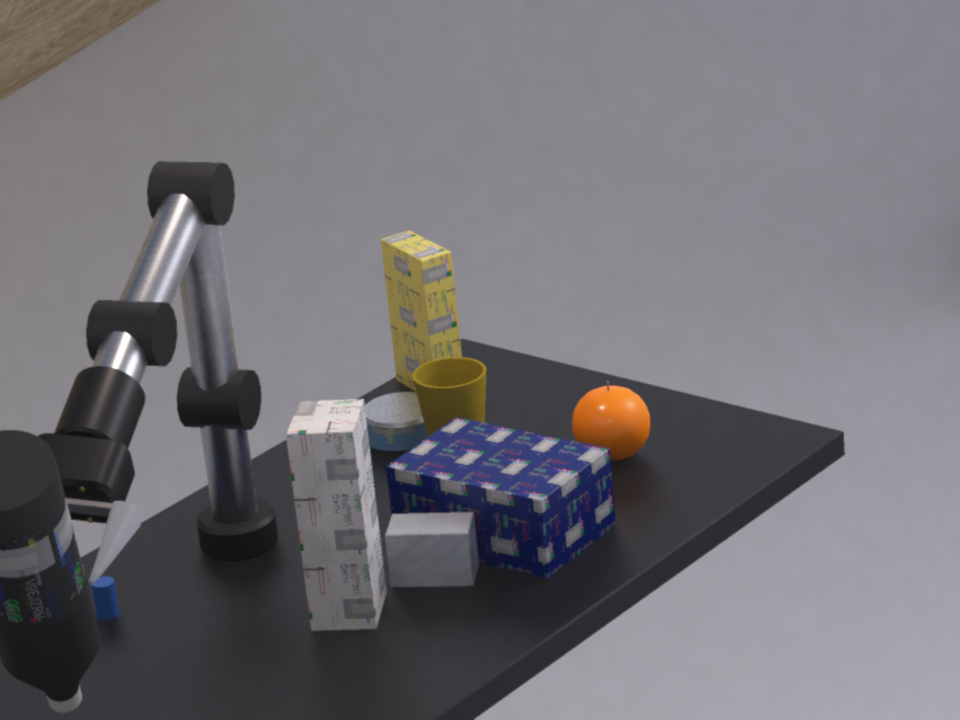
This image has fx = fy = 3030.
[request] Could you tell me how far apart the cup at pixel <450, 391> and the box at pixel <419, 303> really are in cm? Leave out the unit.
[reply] 19
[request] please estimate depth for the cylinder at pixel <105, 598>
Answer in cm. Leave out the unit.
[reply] 290
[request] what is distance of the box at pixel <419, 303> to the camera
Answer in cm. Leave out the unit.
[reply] 325
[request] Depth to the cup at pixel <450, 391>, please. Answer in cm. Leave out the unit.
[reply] 309
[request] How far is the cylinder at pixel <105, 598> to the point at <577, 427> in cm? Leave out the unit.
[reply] 52
